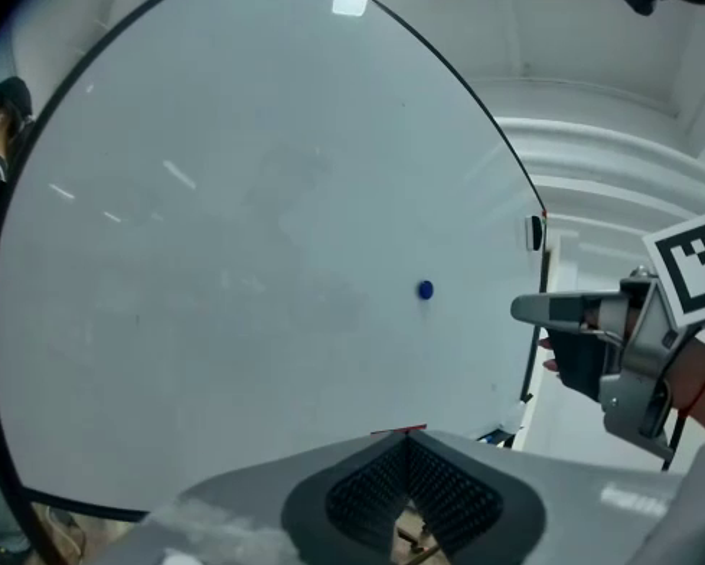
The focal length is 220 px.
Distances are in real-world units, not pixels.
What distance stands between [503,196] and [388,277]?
18.20 inches

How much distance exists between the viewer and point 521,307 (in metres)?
0.155

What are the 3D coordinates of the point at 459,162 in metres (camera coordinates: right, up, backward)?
(0.205, 0.256, -0.392)

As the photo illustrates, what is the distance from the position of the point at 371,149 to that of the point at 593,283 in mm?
1296

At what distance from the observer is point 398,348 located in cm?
30.5

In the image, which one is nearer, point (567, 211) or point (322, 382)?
point (322, 382)

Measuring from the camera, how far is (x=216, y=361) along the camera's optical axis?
7.88 inches

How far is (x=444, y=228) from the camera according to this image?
1.186 feet

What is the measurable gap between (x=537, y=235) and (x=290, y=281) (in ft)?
2.459

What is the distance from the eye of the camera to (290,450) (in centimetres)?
22.2

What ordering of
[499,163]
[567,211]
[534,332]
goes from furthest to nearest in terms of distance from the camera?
[567,211]
[534,332]
[499,163]

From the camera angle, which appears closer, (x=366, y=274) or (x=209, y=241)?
(x=209, y=241)

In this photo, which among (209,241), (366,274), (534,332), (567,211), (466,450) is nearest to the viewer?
(466,450)

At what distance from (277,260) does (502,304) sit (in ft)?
1.721

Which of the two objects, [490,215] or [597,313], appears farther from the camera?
[490,215]

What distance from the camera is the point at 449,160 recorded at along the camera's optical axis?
0.375 metres

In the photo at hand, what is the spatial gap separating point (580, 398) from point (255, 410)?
1.335 metres

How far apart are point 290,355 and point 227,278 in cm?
10.3

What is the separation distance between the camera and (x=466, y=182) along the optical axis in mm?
401

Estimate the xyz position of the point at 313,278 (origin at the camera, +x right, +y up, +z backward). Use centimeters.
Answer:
(-4.4, 0.4, -25.2)

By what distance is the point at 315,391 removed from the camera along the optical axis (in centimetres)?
24.3

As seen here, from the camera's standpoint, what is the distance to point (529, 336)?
59.4 centimetres

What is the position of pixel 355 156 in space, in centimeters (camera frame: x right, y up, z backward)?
(-0.1, 16.9, -28.1)
